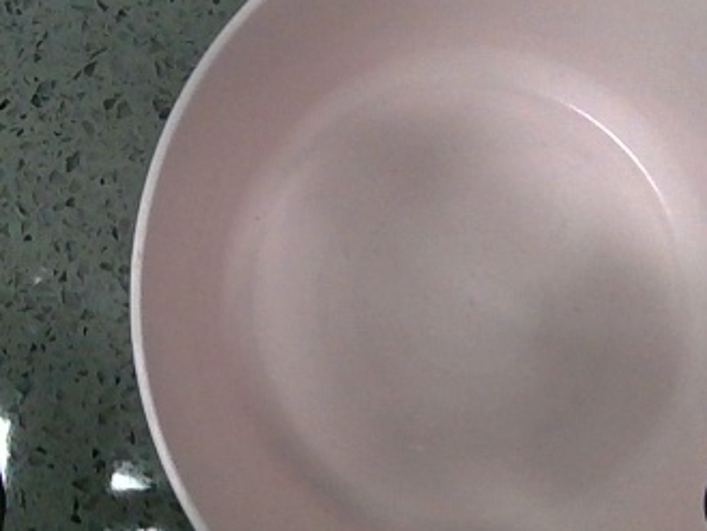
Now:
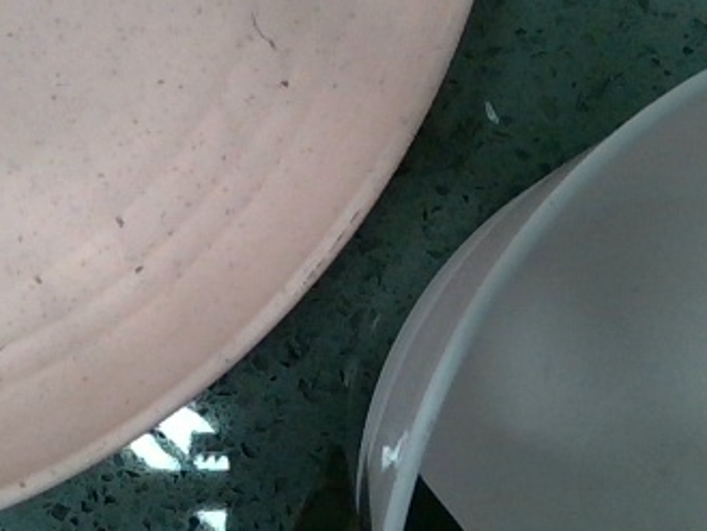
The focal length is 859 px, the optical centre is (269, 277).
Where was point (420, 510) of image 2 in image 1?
on the gripper
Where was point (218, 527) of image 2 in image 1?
out of view
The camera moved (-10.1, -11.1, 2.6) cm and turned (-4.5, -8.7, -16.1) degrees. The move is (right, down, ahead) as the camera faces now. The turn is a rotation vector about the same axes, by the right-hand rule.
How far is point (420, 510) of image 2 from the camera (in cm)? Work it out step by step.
Same point in image 1: it moves with the camera, so can't triangulate
Depth ≈ 8.6 cm
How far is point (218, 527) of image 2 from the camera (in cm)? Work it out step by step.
Same point in image 1: out of view, so can't triangulate
Depth ≈ 14.3 cm
